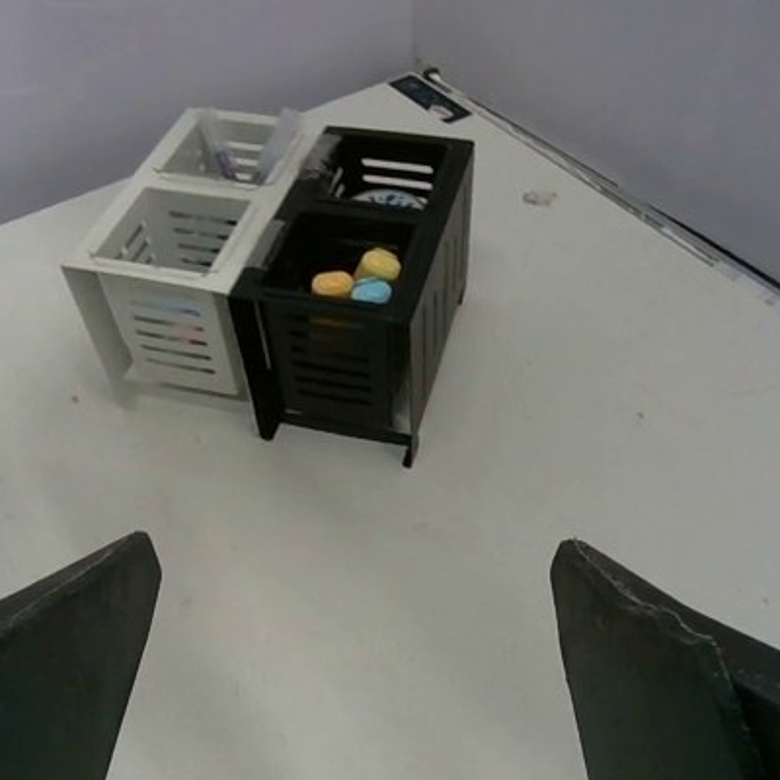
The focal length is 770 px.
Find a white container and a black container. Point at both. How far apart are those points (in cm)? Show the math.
White container: pixel (153, 275), depth ≈ 44.3 cm
Black container: pixel (334, 365), depth ≈ 47.0 cm
Offset in the image plane ≈ 11.5 cm
Depth offset = 47.0 - 44.3 = 2.7 cm
Total distance = √(offset in the image plane² + depth offset²) = √(11.5² + 2.7²) = 11.8 cm
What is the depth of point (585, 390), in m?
0.554
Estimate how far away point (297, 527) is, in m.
0.492
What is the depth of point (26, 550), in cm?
48.6
